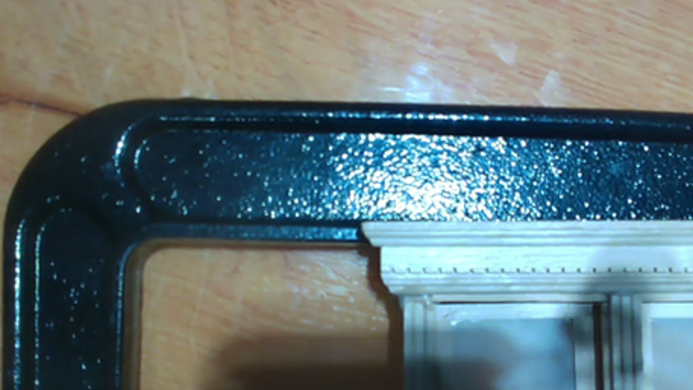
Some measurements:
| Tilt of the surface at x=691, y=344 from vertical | 87° |
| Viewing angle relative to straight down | 6° |
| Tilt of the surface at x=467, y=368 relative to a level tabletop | 3° |
